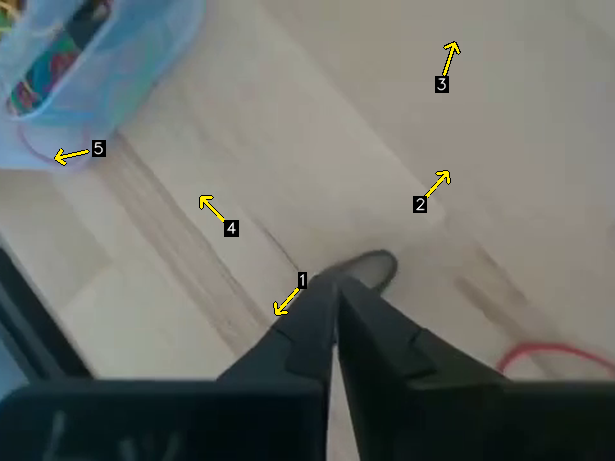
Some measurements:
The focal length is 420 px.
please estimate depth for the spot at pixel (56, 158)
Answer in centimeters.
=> 19.6 cm
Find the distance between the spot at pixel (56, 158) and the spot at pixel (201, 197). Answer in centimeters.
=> 7.3 cm
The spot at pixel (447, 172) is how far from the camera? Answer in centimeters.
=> 18.1 cm
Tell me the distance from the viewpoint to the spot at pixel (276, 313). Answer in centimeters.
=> 19.3 cm
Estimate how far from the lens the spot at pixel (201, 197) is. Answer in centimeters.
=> 20.0 cm
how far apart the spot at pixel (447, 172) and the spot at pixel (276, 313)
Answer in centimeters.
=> 9.9 cm
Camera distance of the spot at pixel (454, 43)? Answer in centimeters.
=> 18.1 cm
